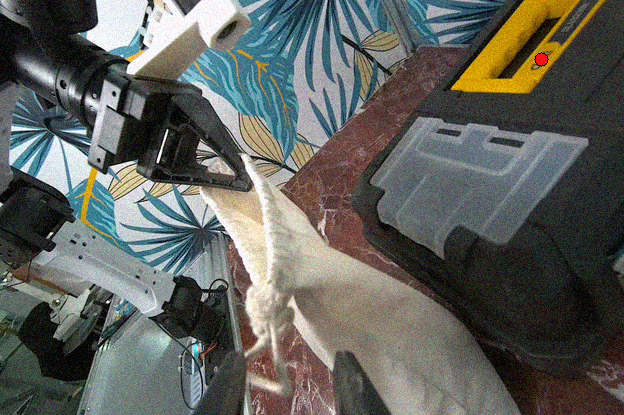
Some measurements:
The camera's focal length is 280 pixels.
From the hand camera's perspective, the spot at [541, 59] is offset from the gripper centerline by 0.084 meters up.
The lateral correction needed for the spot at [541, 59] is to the right.
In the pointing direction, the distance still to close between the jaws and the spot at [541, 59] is 0.195 meters.
